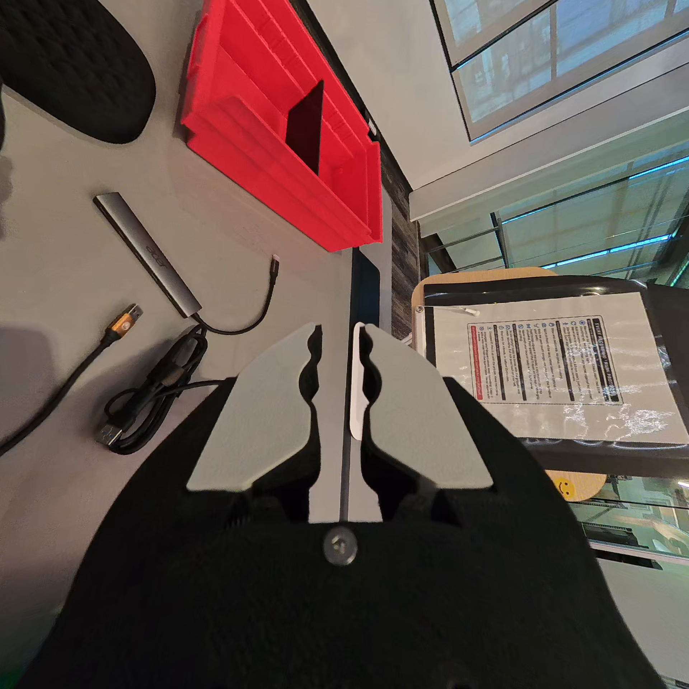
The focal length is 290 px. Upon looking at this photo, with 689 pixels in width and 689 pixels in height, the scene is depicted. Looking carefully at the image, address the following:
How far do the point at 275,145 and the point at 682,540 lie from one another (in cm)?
467.3

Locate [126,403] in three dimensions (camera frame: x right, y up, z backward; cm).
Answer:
(-17.3, -4.7, -22.9)

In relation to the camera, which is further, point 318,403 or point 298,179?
point 318,403

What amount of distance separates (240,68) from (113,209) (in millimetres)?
317

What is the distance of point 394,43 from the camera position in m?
2.197

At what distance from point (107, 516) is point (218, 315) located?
29.5 centimetres

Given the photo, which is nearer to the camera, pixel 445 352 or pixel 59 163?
pixel 59 163

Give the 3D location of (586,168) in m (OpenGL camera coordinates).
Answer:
(2.302, 1.671, -2.750)

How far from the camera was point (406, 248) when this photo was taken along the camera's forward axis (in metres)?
3.121

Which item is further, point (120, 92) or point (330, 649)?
point (120, 92)

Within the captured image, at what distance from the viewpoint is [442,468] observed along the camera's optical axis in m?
0.067

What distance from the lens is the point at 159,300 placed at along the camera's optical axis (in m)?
0.280

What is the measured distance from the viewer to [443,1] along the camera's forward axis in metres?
2.030

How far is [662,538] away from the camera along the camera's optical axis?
287.8 cm

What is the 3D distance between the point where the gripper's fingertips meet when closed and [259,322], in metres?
0.247

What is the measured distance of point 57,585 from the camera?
0.652ft

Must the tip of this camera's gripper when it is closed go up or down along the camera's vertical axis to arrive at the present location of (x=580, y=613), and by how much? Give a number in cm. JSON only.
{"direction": "down", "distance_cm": 4.9}

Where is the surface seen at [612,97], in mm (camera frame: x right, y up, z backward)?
(2282, 2102, -2459)

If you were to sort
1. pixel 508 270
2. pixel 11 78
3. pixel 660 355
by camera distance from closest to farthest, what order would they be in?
pixel 11 78 < pixel 660 355 < pixel 508 270

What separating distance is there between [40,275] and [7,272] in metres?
0.016

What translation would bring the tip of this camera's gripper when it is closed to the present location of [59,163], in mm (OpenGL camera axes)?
(-228, 139, -87)

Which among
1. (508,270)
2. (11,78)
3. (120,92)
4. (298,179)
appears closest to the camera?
(11,78)

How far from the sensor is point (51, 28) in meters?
0.226

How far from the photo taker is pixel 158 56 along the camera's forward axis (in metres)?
0.315

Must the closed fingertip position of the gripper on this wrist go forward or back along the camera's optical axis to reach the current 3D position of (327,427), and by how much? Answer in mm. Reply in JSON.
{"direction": "forward", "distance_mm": 312}

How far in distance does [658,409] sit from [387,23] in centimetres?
296.4

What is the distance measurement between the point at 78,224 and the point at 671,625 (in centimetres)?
477.7
